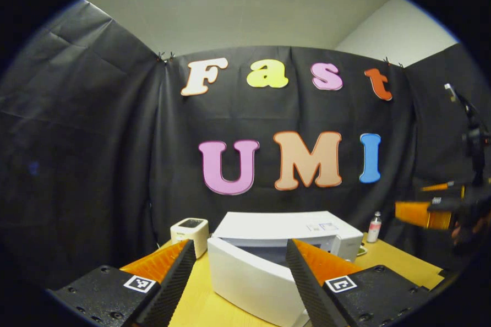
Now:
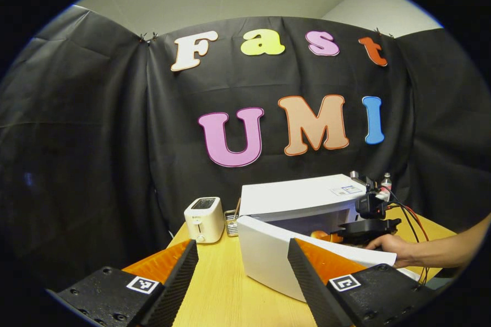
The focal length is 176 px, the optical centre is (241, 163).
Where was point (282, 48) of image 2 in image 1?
[285, 81]
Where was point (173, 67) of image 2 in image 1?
[183, 92]
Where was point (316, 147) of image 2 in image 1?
[307, 183]
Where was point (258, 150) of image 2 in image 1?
[250, 181]
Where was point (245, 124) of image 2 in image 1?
[241, 155]
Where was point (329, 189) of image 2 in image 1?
[306, 225]
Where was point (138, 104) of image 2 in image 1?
[147, 123]
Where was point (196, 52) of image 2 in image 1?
[205, 79]
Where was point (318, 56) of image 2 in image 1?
[320, 90]
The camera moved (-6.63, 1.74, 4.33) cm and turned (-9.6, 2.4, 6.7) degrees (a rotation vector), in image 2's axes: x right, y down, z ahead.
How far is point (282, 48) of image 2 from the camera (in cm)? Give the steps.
Same point in image 1: (285, 81)
Lens distortion: too large to triangulate
Depth ≈ 72.1 cm
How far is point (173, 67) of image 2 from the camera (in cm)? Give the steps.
Same point in image 1: (183, 92)
Lens distortion: too large to triangulate
Depth ≈ 75.4 cm
